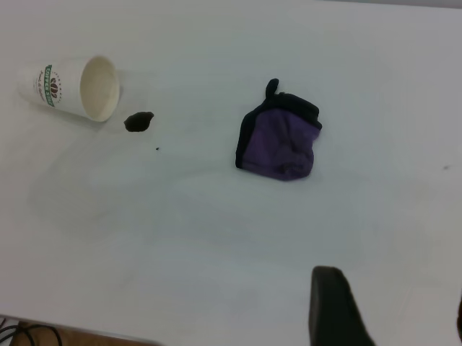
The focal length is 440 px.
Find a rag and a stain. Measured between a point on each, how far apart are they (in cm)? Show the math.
Rag: pixel (280, 140), depth ≈ 56.3 cm
Stain: pixel (138, 121), depth ≈ 61.7 cm
Offset across the image ≈ 19.5 cm
Depth offset = 61.7 − 56.3 = 5.4 cm
Distance = √(offset across the image² + depth offset²) = √(19.5² + 5.4²) = 20.2 cm
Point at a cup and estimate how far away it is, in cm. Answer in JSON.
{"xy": [73, 86], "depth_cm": 56.2}
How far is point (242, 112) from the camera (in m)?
0.61
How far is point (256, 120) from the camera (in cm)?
58.8
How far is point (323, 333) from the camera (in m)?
0.09
